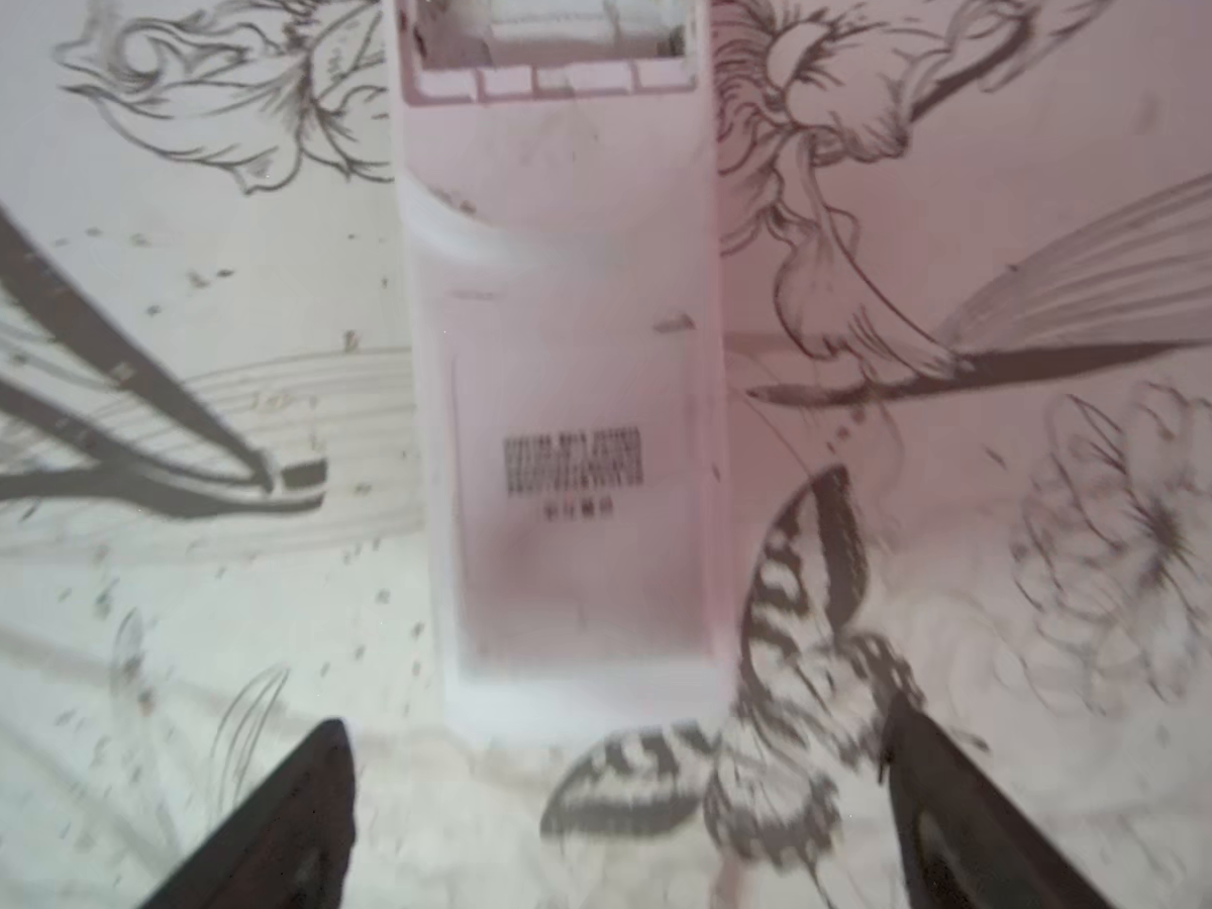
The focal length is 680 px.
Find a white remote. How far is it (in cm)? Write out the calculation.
Pixel: (569, 303)
Endpoints: (407, 295), (719, 282)
Apparent span = sqrt((719 - 407)**2 + (295 - 282)**2) = 312 px
Actual span ~ 5.4 cm
Distance = focal length * actual span / apparent span = 680 * 5.4 / 312 = 11.8 cm
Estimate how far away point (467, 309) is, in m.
0.118
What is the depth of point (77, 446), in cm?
13.2
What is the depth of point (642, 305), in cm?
11.8
